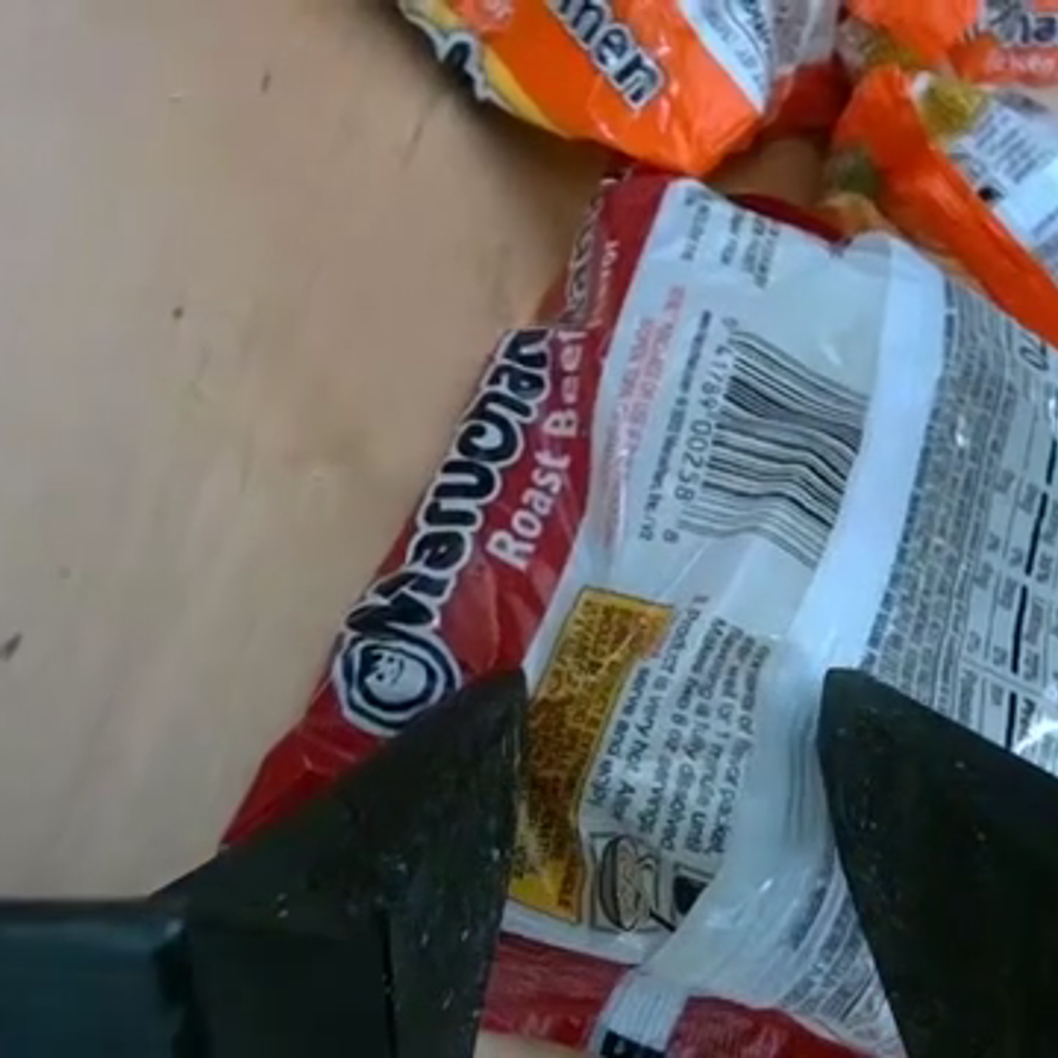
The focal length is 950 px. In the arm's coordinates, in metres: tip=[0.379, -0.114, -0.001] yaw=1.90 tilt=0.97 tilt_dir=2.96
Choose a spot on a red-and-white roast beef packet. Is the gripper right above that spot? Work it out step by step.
Red-and-white roast beef packet: pixel (809, 589)
Going straight down, the gripper lands at: (666, 704)
Gap right in the picture ≈ 0.016 m
Gap up in the picture ≈ 0.015 m
Picture right, in the arm's axes = (cos(yaw), sin(yaw)) = (cos(1.90), sin(1.90)) = (-0.323, 0.946)
Picture up, in the arm's axes = (-sin(yaw), cos(yaw)) = (-0.946, -0.323)
Move = gap right · picture right + gap up · picture up = 0.016 · (-0.323, 0.946) + 0.015 · (-0.946, -0.323) = (-0.019, 0.010) m
New position = tip + move = (0.379, -0.114) + (-0.019, 0.010) = (0.360, -0.104) m
Length of the move = √((-0.019)² + 0.010²) = 0.021 m
Lined up (within 0.02 m)? 0.021 ≥ 0.02, so no
